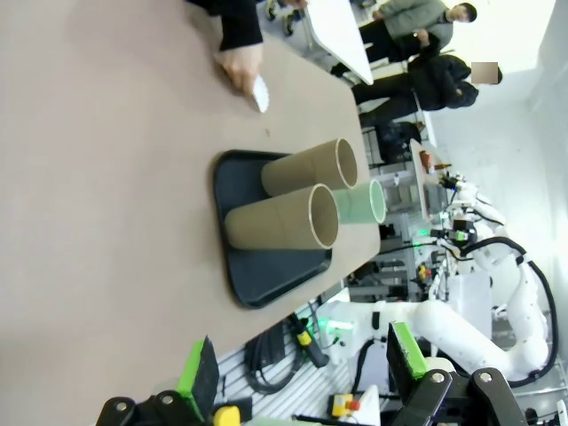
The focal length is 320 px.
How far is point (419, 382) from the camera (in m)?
0.086
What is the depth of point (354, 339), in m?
0.963
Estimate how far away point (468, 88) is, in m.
2.146
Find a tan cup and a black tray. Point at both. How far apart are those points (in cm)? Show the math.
Tan cup: pixel (298, 219), depth ≈ 40.5 cm
Black tray: pixel (261, 275), depth ≈ 54.9 cm
Offset across the image ≈ 11.2 cm
Depth offset = 54.9 - 40.5 = 14.4 cm
Distance = √(offset across the image² + depth offset²) = √(11.2² + 14.4²) = 18.2 cm
